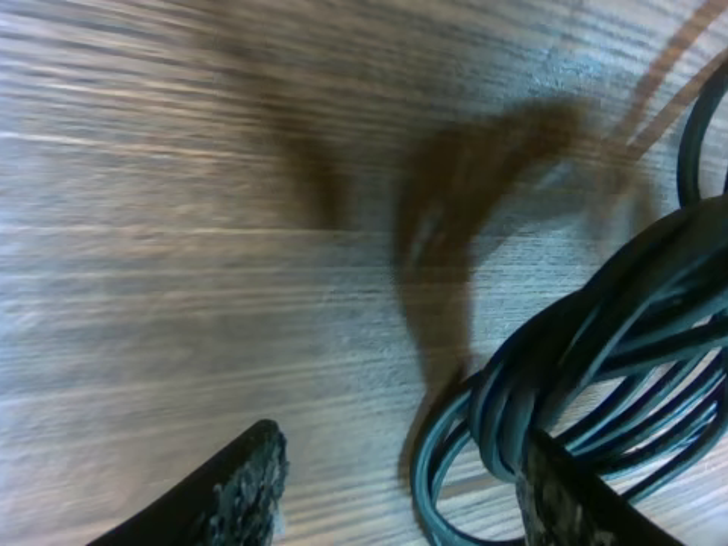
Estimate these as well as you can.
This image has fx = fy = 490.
From where the picture was taken, point (448, 285) is about 128 mm away.
The 3D distance between point (593, 166) and point (578, 155) comes to 8 mm.
Between point (571, 305) and point (546, 449), the one that lies farther from the camera is point (571, 305).
From where the picture was taken, point (593, 166) is about 129 mm away.
From the look of it, point (578, 155) is 125 mm from the camera.
